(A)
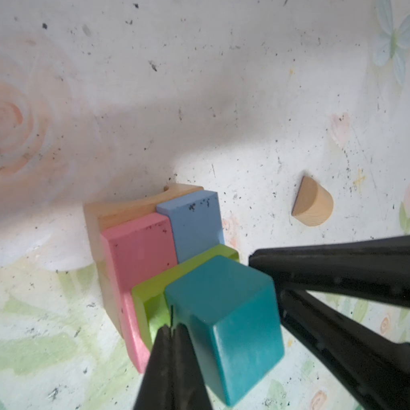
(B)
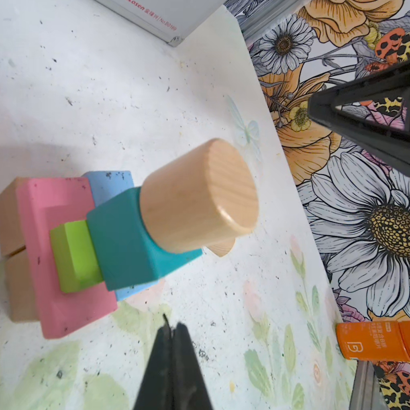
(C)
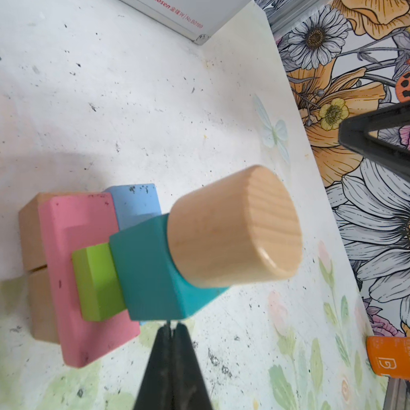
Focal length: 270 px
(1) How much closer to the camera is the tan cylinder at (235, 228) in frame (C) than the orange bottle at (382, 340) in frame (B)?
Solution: 13.7 in
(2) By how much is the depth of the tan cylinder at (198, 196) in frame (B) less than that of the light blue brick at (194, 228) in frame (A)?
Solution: 2.1 in
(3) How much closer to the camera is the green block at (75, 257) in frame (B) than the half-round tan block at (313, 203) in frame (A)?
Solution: 4.9 in
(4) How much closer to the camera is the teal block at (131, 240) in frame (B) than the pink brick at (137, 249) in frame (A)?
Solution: 0.8 in
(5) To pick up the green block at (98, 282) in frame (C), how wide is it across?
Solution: ~0.6 in
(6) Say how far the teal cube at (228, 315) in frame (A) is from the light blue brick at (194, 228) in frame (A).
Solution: ~1.9 in
